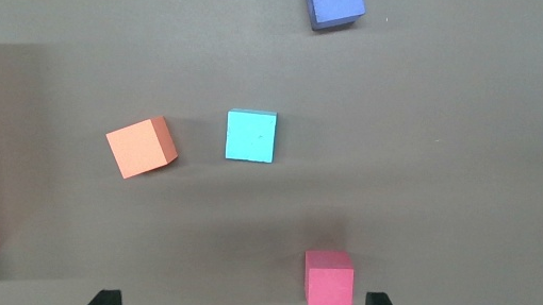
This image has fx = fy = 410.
Q: Is a small rightward camera yaw a good way to centre the resting block near (142,146)?
A: No.
Q: From which side should air be blown at the resting block near (142,146) to move it away from the photo's middle, right or left?
A: Right.
